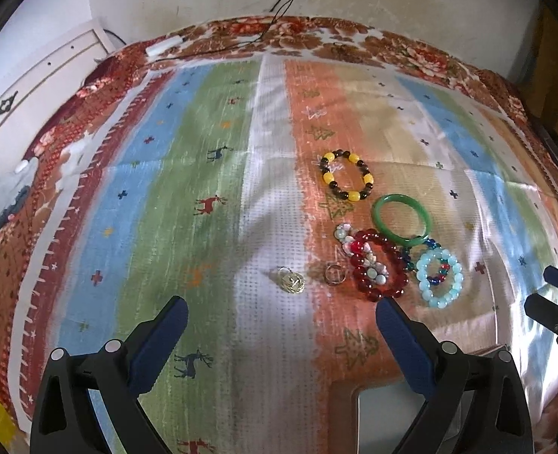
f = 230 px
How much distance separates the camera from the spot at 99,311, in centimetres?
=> 17.6
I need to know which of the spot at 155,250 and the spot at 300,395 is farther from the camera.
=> spot at 155,250
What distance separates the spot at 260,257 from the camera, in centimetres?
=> 21.6
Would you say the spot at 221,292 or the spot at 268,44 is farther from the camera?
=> spot at 268,44
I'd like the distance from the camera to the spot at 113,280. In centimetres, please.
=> 19.7
